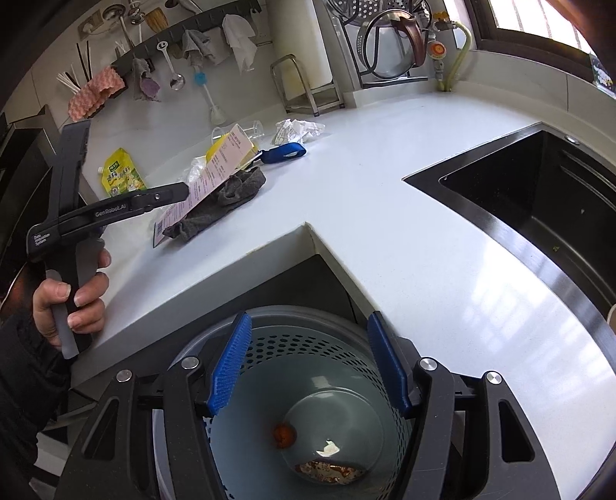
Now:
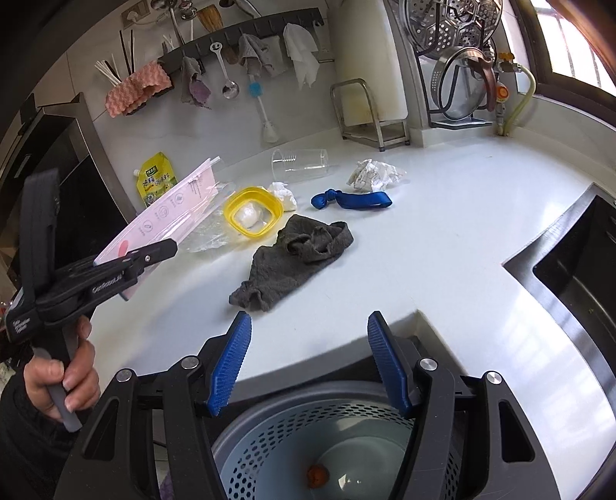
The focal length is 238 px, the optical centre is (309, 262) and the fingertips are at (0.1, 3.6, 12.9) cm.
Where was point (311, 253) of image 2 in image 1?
[222, 198]
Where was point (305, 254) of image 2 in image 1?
[220, 200]
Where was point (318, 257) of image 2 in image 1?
[229, 201]
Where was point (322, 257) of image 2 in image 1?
[234, 200]
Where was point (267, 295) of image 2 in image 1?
[187, 227]
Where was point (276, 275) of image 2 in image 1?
[198, 217]
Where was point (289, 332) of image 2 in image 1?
[201, 257]
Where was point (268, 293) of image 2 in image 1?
[187, 226]
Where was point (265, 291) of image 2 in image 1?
[186, 224]
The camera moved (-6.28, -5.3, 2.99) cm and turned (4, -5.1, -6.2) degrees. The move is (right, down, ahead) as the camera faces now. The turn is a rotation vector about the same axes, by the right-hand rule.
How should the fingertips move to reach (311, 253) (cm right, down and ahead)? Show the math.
Match in image 1: (222, 198)
Lens distortion: too large to triangulate
Estimated depth ≈ 21.0 cm
Right of the camera = (x - centre x) * depth / focal length = (311 - 309) * 21.0 / 238 = 0.2 cm
Down from the camera = (y - centre y) * depth / focal length = (253 - 262) * 21.0 / 238 = -0.8 cm
Offset = (right, down, depth) - fingertips = (0.2, -0.8, 21.0) - (0.1, 3.6, 12.9) = (0.1, -4.4, 8.1) cm
Is that point where the fingertips would close? no
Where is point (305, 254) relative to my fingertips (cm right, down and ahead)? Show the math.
Match in image 1: (220, 200)
Lens distortion: too large to triangulate
Estimated depth ≈ 21.4 cm
Right of the camera = (x - centre x) * depth / focal length = (305 - 309) * 21.4 / 238 = -0.4 cm
Down from the camera = (y - centre y) * depth / focal length = (254 - 262) * 21.4 / 238 = -0.7 cm
Offset = (right, down, depth) - fingertips = (-0.4, -0.7, 21.4) - (0.1, 3.6, 12.9) = (-0.5, -4.3, 8.5) cm
Is that point where the fingertips would close? no
